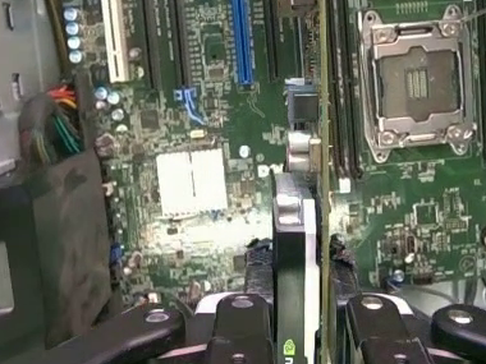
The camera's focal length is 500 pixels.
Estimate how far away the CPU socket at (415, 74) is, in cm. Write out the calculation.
Physical span ≈ 8.5 cm
Opposite edges: (413, 23), (420, 145)
Span in pixels = sqrt((420 - 413)^2 + (145 - 23)^2) = 122 px
Distance = focal length * physical span / span in pixels = 500 * 8.5 / 122 = 34.8 cm
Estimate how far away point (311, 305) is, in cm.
13.0
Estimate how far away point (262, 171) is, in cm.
35.3
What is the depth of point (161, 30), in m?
0.342
